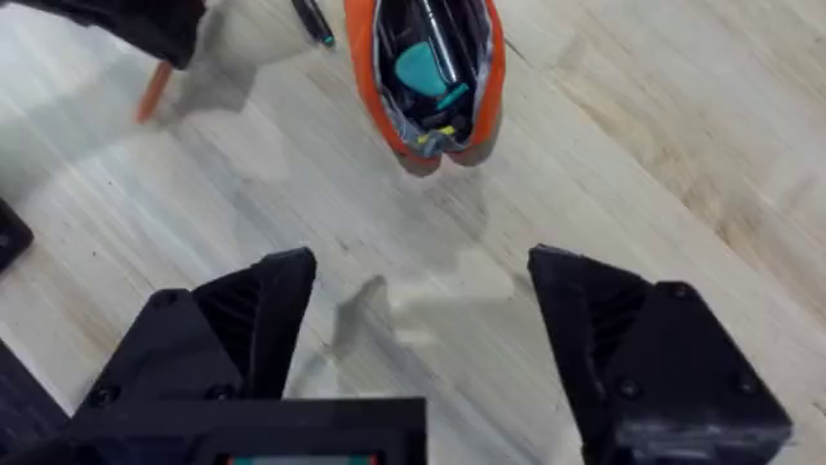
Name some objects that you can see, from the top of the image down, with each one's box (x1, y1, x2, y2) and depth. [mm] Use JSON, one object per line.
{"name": "orange pencil case", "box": [345, 0, 506, 164], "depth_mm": 354}
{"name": "teal plastic object", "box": [395, 41, 447, 98], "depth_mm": 351}

